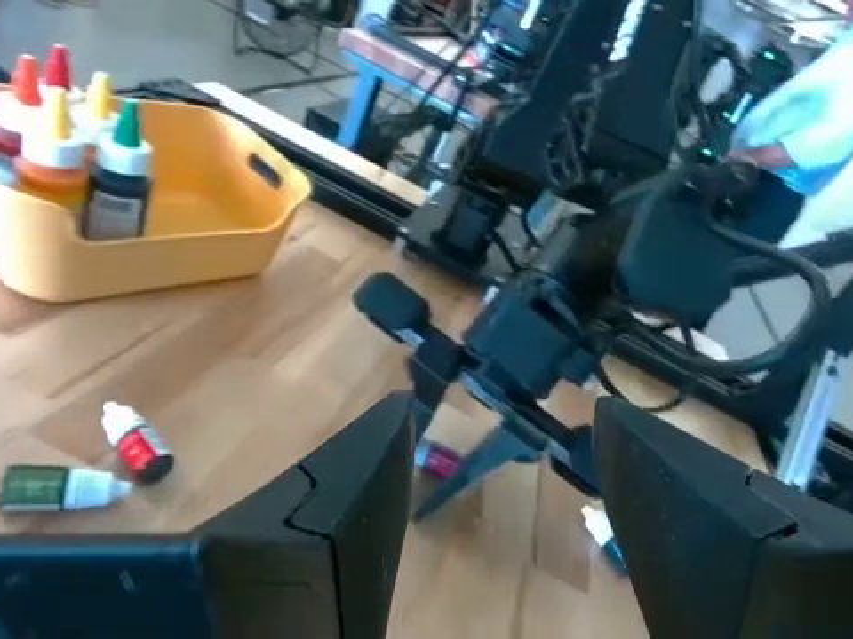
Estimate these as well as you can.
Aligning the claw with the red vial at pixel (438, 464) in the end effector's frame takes 26 mm to the left and 147 mm down.
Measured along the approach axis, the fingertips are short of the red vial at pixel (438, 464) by 208 mm.
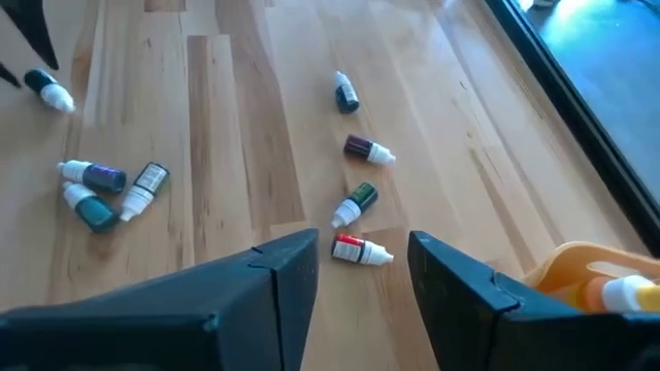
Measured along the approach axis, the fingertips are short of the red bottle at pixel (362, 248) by 129 mm.
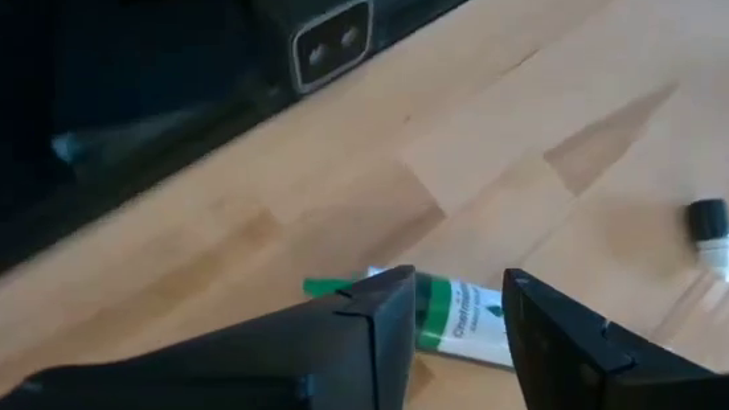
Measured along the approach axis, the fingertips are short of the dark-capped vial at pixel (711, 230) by 130 mm.
